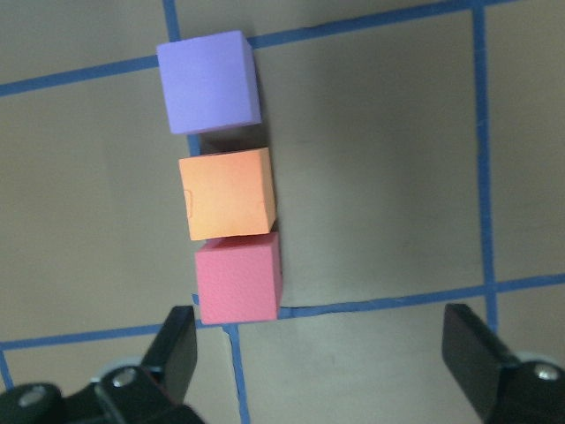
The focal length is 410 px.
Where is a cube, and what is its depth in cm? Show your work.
Pixel: (208, 79)
Edge pixels: (201, 37), (217, 129)
Span in the image = √((217 − 201)² + (129 − 37)²) = 93 px
Physical span ≈ 6.4 cm
Distance from the camera = focal length × physical span ÷ span in the image = 410 × 6.4 ÷ 93 = 28.2 cm
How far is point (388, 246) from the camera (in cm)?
36.1
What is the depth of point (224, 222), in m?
0.31
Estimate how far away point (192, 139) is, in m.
0.35
